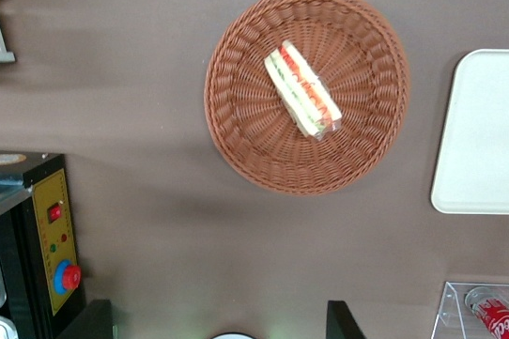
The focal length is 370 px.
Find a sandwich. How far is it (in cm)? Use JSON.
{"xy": [302, 90], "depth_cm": 48.3}
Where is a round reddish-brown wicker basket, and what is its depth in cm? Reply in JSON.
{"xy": [239, 138], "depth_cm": 58.1}
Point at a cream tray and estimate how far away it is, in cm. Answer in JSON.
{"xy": [501, 128], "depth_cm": 58.1}
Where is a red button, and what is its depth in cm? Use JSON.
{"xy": [54, 212], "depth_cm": 59.4}
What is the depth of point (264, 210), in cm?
64.5
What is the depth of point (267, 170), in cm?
58.4
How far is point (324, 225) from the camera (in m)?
0.65
